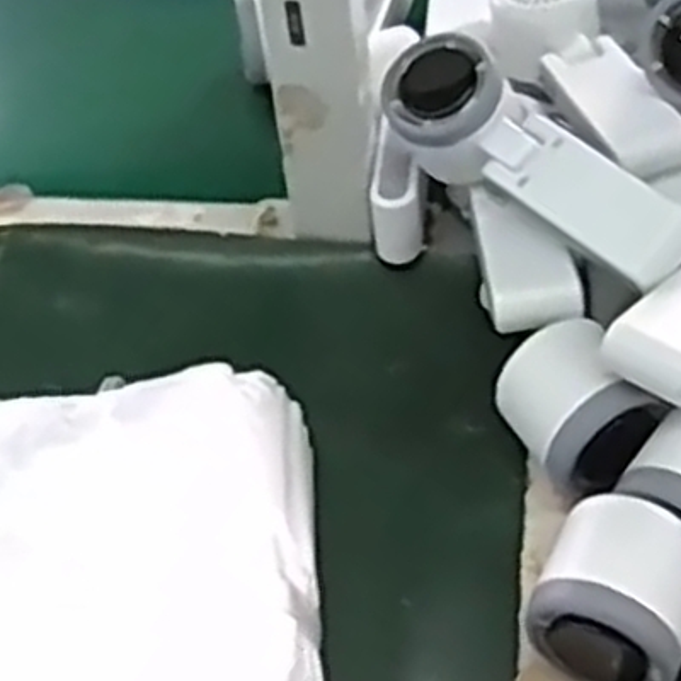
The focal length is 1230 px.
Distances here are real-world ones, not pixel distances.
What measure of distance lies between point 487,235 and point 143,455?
0.595 ft

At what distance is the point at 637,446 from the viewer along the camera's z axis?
501 millimetres

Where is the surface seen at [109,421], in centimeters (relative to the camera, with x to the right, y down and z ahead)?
(-9.2, 3.1, 51.8)

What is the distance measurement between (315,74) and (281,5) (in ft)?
0.13

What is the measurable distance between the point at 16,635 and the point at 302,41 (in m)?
0.27

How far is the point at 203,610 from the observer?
0.47 meters

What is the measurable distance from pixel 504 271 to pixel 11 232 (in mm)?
262

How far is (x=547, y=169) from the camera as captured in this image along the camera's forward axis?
542 millimetres

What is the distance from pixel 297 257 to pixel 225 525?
6.69 inches

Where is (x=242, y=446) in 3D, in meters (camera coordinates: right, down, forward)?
(-0.039, 0.042, 0.515)

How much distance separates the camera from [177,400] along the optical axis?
1.719 ft

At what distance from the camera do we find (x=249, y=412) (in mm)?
524

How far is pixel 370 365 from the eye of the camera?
59.5 centimetres

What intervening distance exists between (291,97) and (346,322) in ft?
0.37

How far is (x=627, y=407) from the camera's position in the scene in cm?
49.1

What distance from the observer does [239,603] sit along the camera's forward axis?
1.533 ft

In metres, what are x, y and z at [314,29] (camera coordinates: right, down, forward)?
(-0.012, -0.138, 0.542)

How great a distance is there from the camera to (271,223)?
2.143 ft
